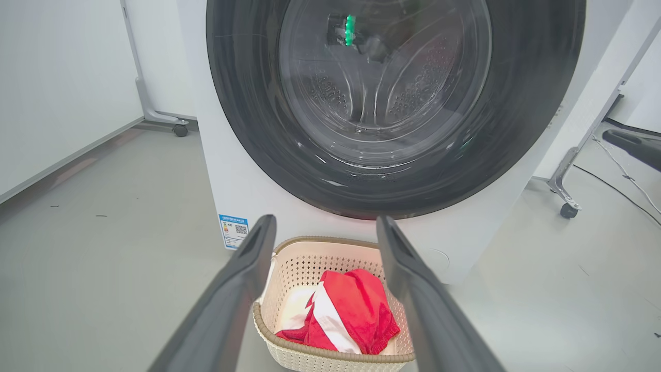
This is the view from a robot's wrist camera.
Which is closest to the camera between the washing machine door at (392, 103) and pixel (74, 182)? The washing machine door at (392, 103) is the nearer one.
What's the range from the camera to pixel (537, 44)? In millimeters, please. I'd estimate 281 mm.
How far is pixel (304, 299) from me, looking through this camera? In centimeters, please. It's about 53 cm away.
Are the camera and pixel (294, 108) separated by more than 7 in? yes
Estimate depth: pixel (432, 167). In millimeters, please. It's 394 mm away.
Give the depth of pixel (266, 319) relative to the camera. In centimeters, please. The depth is 41 cm.
